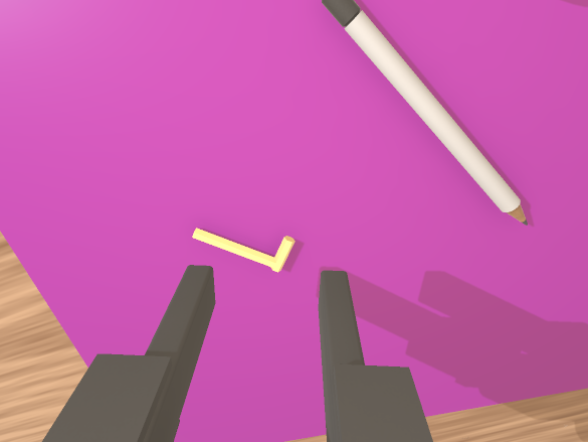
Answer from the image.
Is the pen @ (420, 99) or is the hex key @ (248, 252) the farther one from the camera? Answer in a sentence.
Of the pen @ (420, 99) and the hex key @ (248, 252), the more distant from the viewpoint is the hex key.
Is the spot at (75, 11) or is the spot at (286, 354) the farther one from the camera? Answer in a sentence.
Of the spot at (75, 11) and the spot at (286, 354), the more distant from the viewpoint is the spot at (286, 354).
Is the spot at (250, 158) or is the spot at (10, 294) the farther one from the camera? Answer in a sentence.
Of the spot at (250, 158) and the spot at (10, 294), the more distant from the viewpoint is the spot at (10, 294).
